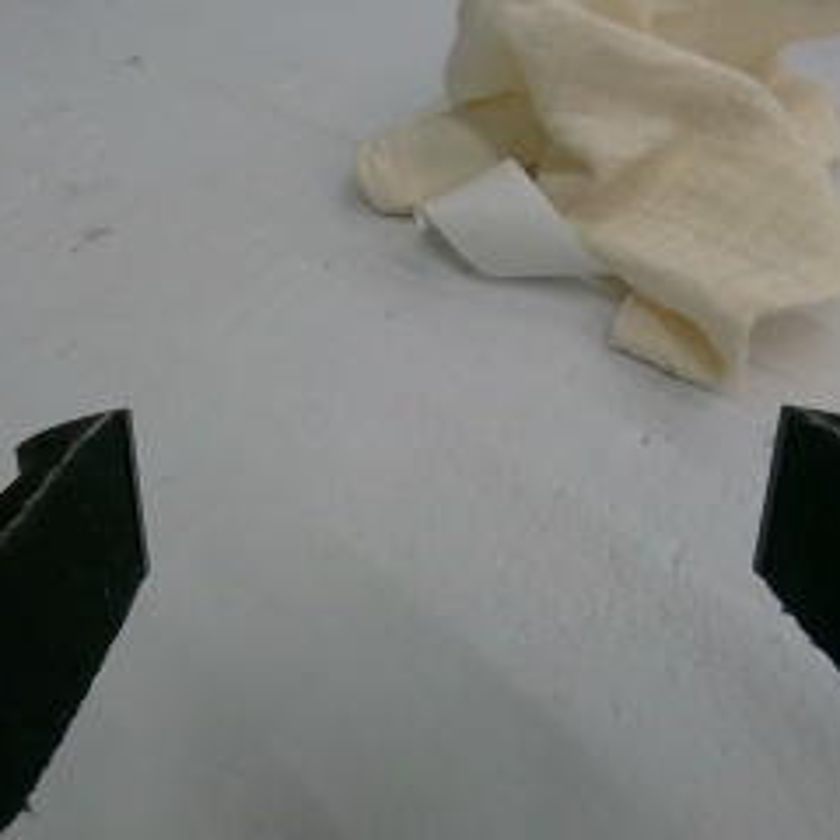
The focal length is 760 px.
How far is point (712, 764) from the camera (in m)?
0.134
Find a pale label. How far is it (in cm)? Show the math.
Position in the image: (505, 225)
Opposite edges: (479, 272), (549, 203)
Span in the image = √((549 - 479)² + (272 - 203)²) = 98 px
Actual span ≈ 2.8 cm
Distance = focal length × actual span / span in the image = 760 × 2.8 / 98 = 21.7 cm
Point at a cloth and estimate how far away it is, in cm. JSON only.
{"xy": [659, 148], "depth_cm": 22.1}
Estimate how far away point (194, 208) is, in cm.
26.6
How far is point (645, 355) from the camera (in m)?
0.201
